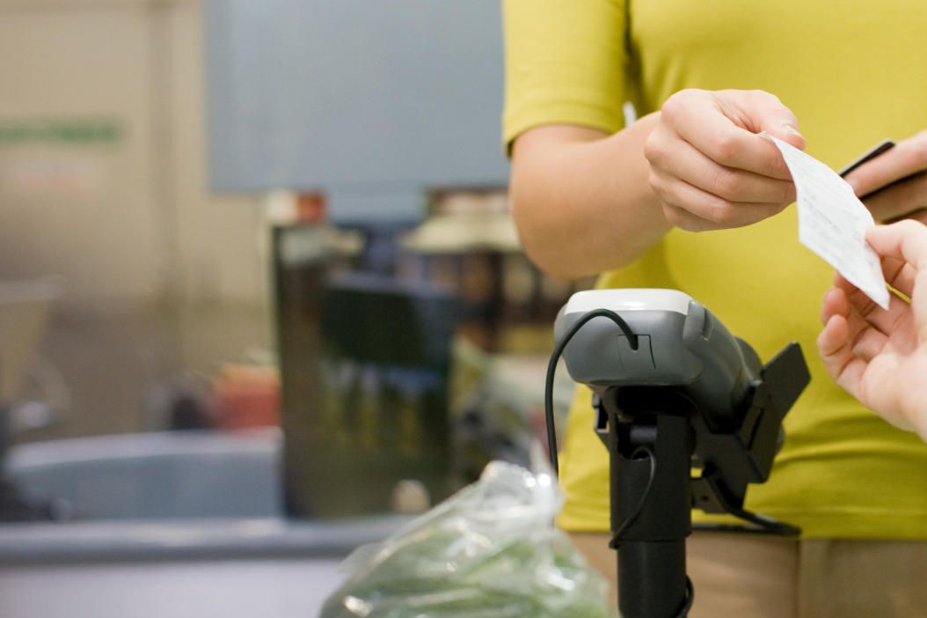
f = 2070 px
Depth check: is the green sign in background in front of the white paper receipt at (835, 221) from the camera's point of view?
No.

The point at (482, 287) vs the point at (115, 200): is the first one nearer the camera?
Yes.

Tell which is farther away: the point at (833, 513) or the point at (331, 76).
The point at (331, 76).

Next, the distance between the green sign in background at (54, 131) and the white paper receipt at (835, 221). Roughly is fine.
3.4 m.

